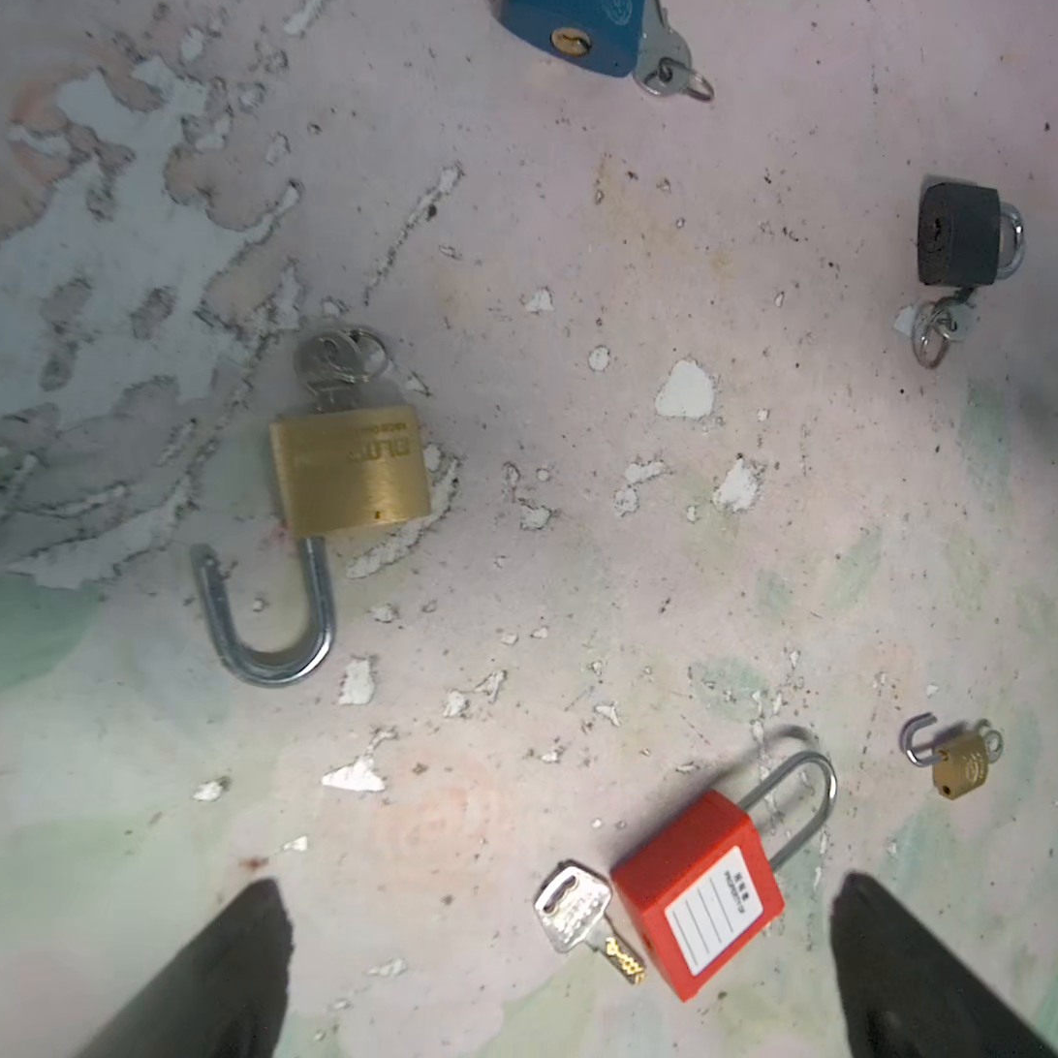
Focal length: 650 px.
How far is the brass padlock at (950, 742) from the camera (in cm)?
26.7
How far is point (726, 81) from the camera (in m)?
0.201
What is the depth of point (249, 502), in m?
0.159
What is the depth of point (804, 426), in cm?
22.6
